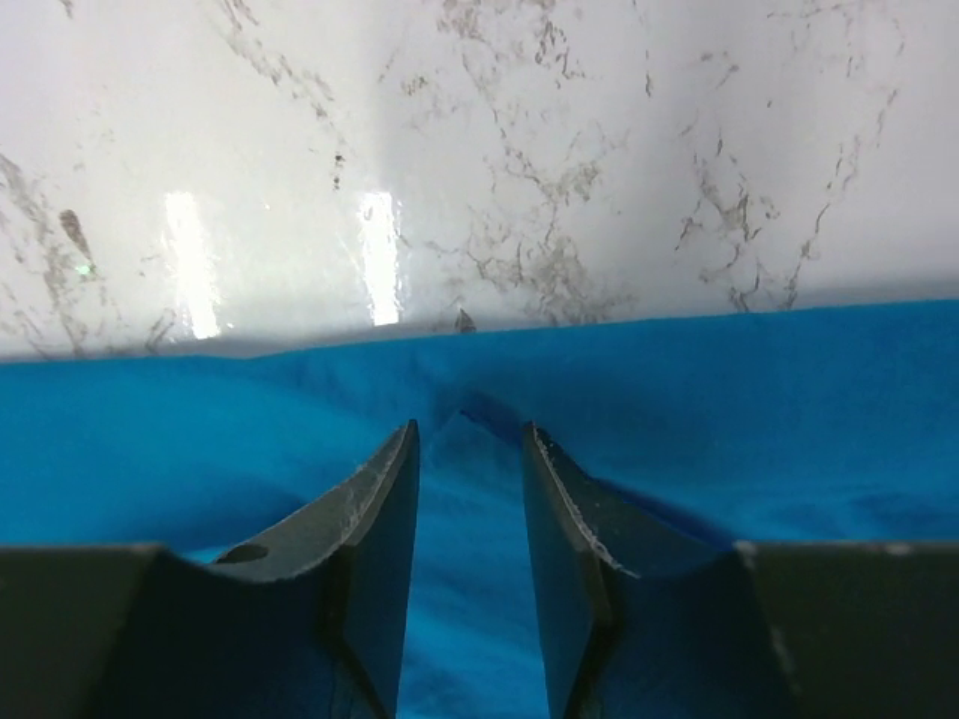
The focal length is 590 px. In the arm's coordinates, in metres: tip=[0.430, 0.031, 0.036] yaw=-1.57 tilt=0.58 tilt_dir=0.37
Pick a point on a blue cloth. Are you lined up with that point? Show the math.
Blue cloth: pixel (797, 426)
Where the gripper would land: (478, 425)
Offset right in the picture ≈ 0.079 m
Offset up in the picture ≈ 0.008 m
Picture right, in the arm's axes = (cos(yaw), sin(yaw)) = (cos(-1.57), sin(-1.57)) = (0.001, -1.000)
Picture up, in the arm's axes = (-sin(yaw), cos(yaw)) = (1.000, 0.001)
Move = offset right · picture right + offset up · picture up = 0.079 · (0.001, -1.000) + 0.008 · (1.000, 0.001) = (0.008, -0.079) m
Target = tip + move = (0.430, 0.031) + (0.008, -0.079) = (0.438, -0.048) m
Distance to move = √(0.008² + (-0.079)²) = 0.079 m
Lined up (within 0.02 m)? 0.079 ≥ 0.02, so no
